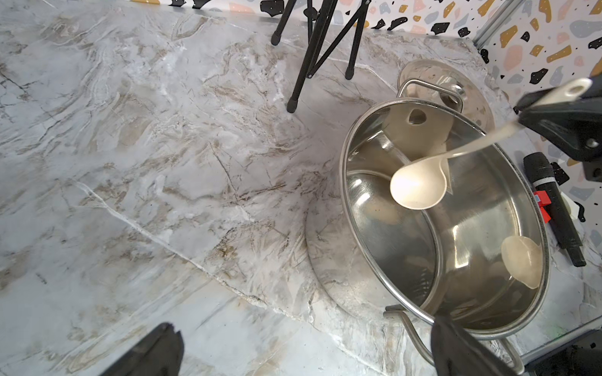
The estimated depth of the point at x=95, y=57 from the camera is 426 mm.
In camera coordinates, the point at x=57, y=181 has a depth of 342 mm.
From the lens, the point at x=188, y=161 is about 397 mm away.
The distance between the lens and the point at x=60, y=342 is 283 mm.
In the depth comparison of the point at x=242, y=15 and the point at x=104, y=36, the closer one is the point at x=104, y=36.
Taking depth into account, the point at x=57, y=181 and the point at x=104, y=36 are 255 mm apart.
In camera coordinates, the point at x=296, y=101 has a depth of 464 mm.
